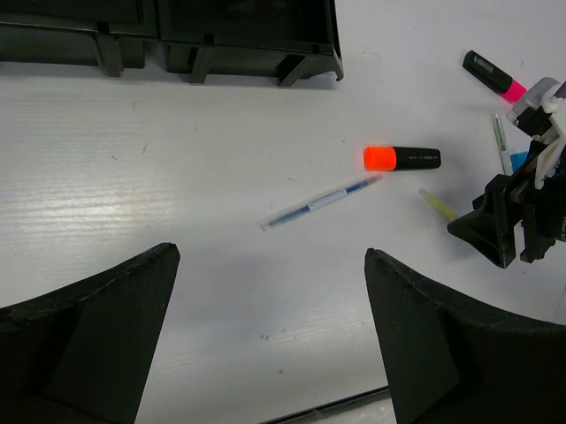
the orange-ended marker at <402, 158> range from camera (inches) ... 15.5
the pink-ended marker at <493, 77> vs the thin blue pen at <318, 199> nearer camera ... thin blue pen
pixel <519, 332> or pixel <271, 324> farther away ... pixel <271, 324>
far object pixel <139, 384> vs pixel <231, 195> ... pixel <231, 195>
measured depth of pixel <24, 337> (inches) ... 2.5
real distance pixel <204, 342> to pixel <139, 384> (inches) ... 8.6
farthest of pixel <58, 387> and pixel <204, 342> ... pixel <204, 342>
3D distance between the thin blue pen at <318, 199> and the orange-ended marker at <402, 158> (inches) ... 4.4
